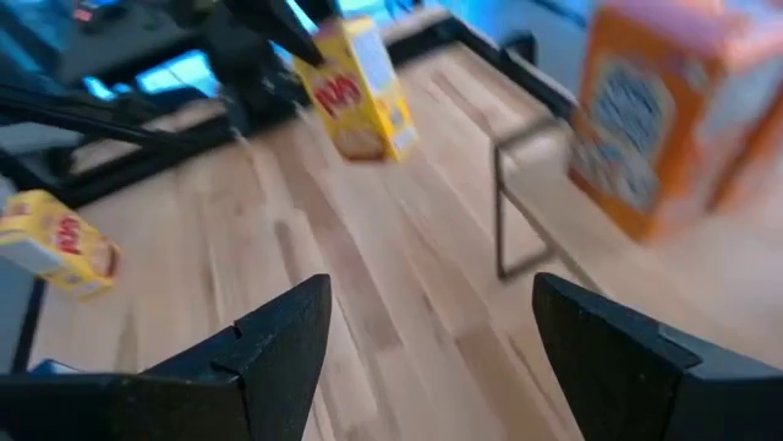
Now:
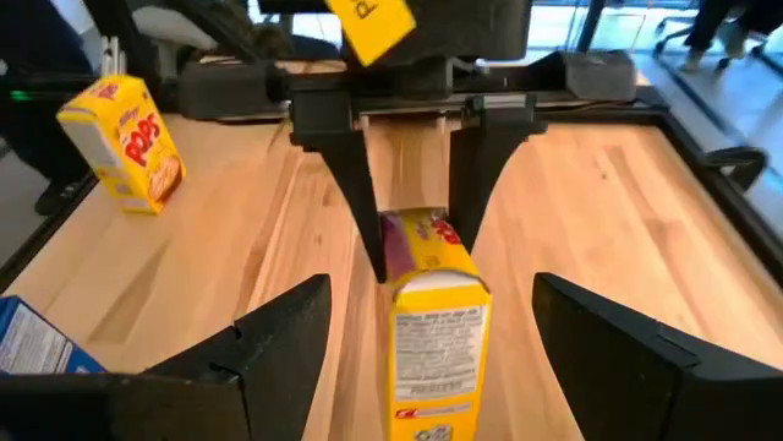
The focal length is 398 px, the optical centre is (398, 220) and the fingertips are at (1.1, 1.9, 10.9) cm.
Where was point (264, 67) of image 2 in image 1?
[141, 134]
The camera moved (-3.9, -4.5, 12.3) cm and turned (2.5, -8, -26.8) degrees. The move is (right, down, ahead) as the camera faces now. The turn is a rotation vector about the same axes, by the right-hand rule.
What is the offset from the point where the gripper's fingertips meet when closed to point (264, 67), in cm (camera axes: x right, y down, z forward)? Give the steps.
Match in image 1: (141, 134)
Lens distortion: small
Without the rotation = (141, 134) rotated by (-2.5, 8, 26.8) degrees = (270, 71)
Shift in x = 270 - 264 = 6 px, too small to triangulate
Estimated depth ≈ 14.6 cm
Right of the camera = (x - centre x) * depth / focal length = (264 - 398) * 14.6 / 398 = -4.9 cm
Down from the camera = (y - centre y) * depth / focal length = (67 - 220) * 14.6 / 398 = -5.6 cm
From the fingertips = (right, down, depth) - fingertips = (-4.9, -5.6, 14.6) - (1.1, 1.9, 10.9) = (-6.0, -7.5, 3.7) cm
If I closed now, would that point be between the fingertips? no
